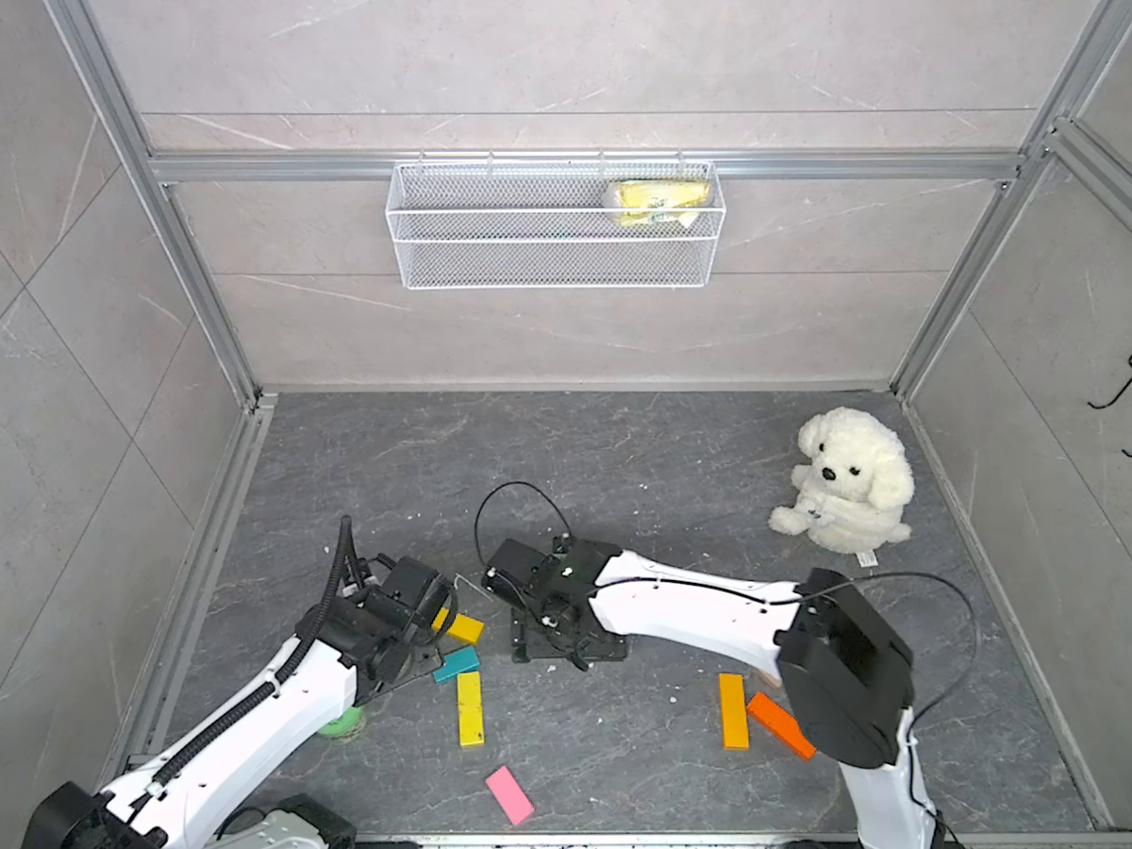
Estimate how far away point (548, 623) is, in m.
0.640
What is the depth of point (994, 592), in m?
1.032
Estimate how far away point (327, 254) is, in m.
1.061
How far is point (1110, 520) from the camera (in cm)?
84.4
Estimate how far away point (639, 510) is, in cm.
106.9
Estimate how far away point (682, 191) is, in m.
0.860
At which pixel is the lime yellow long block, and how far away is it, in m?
(470, 702), 0.875 m
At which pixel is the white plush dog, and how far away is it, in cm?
(855, 491), 91.5 cm
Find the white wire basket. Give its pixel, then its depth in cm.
(603, 225), 91.1 cm
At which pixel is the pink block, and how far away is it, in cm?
(520, 807), 79.3 cm
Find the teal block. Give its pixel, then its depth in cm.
(465, 661), 91.1 cm
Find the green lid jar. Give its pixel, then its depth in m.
(351, 720), 0.829 m
